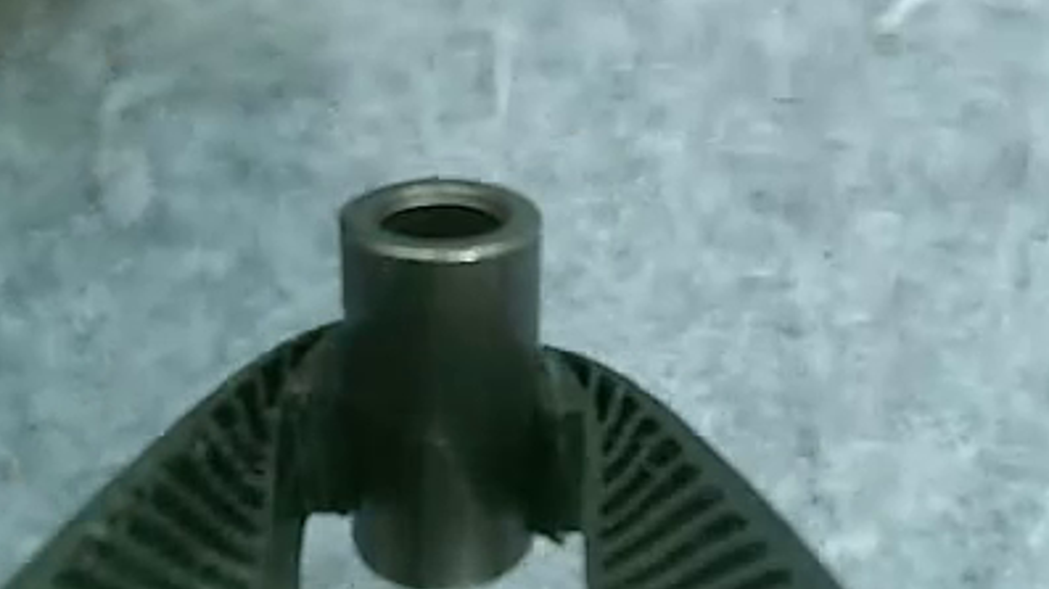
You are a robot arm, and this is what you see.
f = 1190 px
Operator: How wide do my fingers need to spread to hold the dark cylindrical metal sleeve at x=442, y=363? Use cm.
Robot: 1.9 centimetres
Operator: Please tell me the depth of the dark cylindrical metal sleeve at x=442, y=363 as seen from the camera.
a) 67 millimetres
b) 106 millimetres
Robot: b
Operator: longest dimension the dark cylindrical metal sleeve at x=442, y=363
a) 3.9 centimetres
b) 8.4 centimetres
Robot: a
